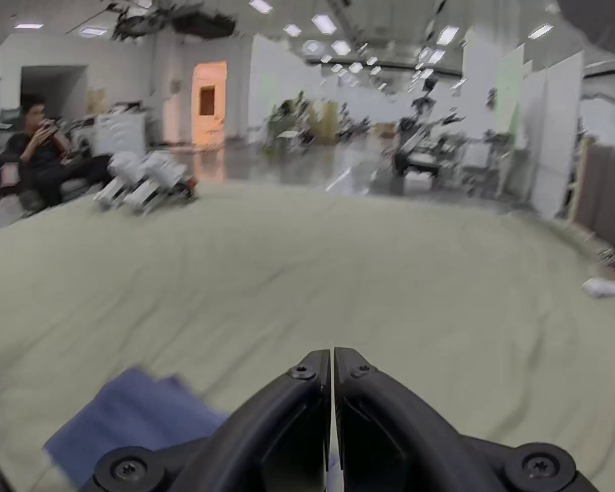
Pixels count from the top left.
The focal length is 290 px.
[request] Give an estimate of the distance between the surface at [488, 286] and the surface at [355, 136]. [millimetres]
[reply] 6692 mm
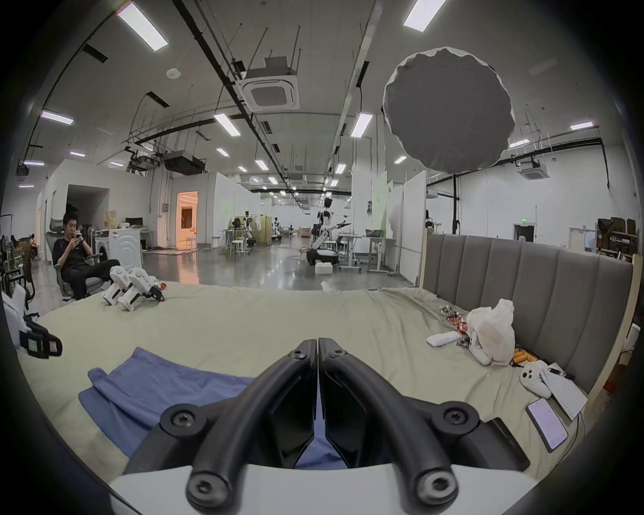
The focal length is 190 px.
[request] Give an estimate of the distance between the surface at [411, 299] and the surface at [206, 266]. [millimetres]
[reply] 4178 mm
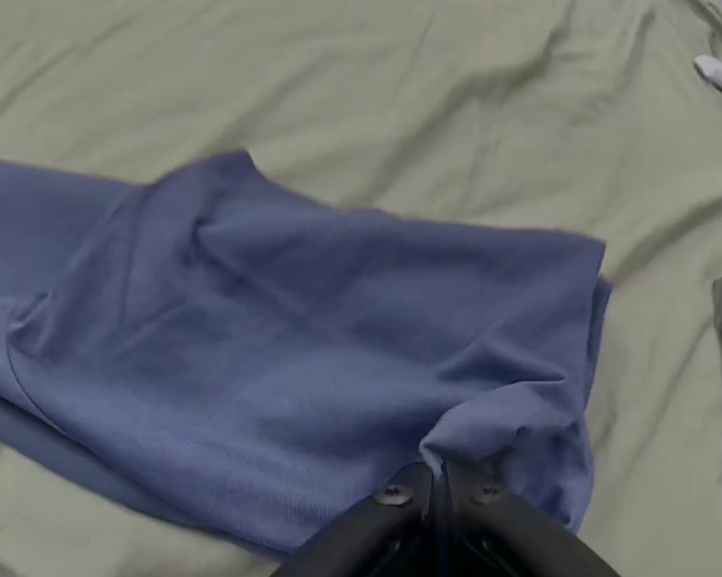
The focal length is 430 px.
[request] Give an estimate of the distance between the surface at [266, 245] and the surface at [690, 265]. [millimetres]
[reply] 239 mm
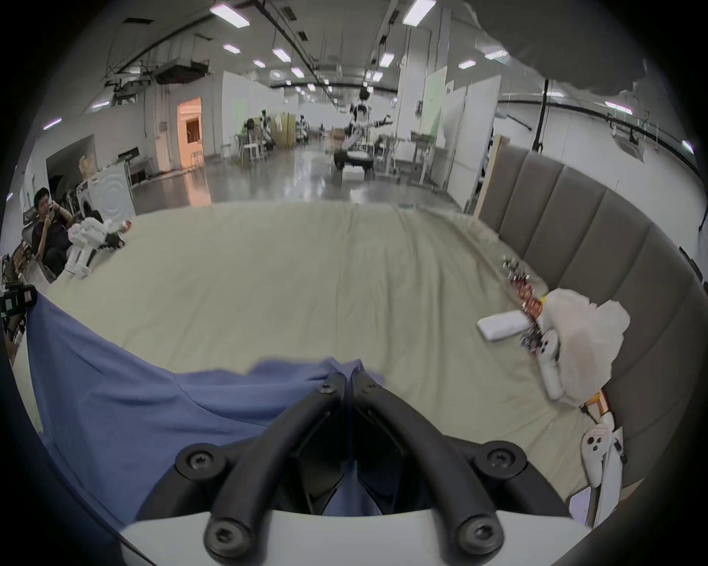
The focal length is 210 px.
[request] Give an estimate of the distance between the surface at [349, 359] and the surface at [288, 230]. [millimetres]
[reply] 399 mm
